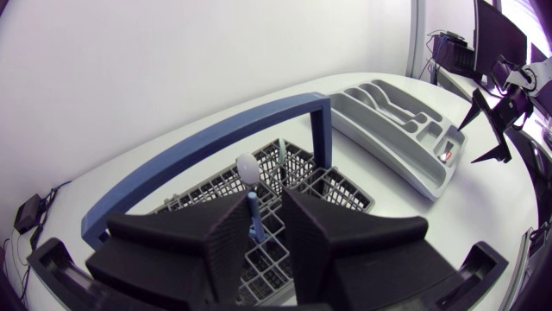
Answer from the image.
distance to point (254, 80) minus distance to point (265, 6) ... 12 centimetres
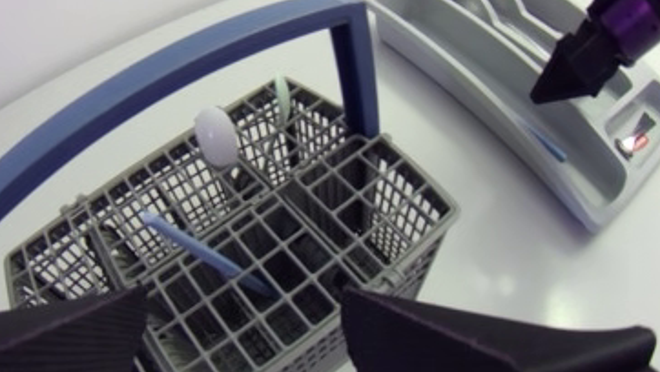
distance to point (536, 281) minus distance to the white spoon @ (216, 134) ... 8 centimetres
